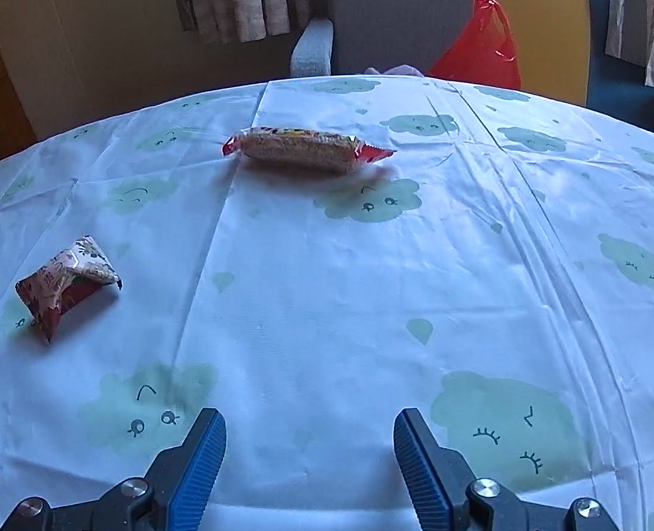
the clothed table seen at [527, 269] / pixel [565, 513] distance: 141mm.
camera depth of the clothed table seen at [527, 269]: 179mm.
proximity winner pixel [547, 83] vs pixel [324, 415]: Pixel [324, 415].
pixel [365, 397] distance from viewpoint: 136mm.
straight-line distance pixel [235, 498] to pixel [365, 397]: 63mm.
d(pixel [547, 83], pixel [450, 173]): 955mm.
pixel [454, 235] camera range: 201mm.
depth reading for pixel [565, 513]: 60mm.
